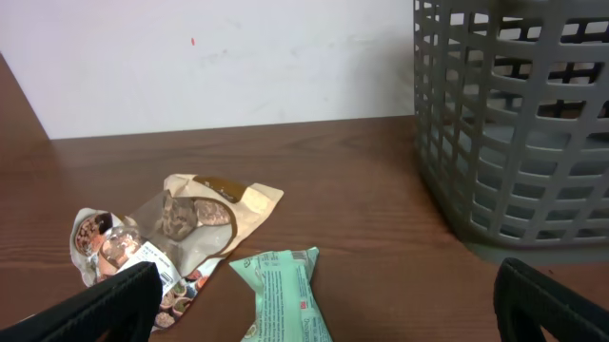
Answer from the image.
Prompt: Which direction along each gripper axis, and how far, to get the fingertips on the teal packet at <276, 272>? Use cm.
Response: Using the gripper's own axes, the move from the fingertips to the teal packet at <276, 272> is 2.4 cm to the left, 11.1 cm down and 11.8 cm forward.

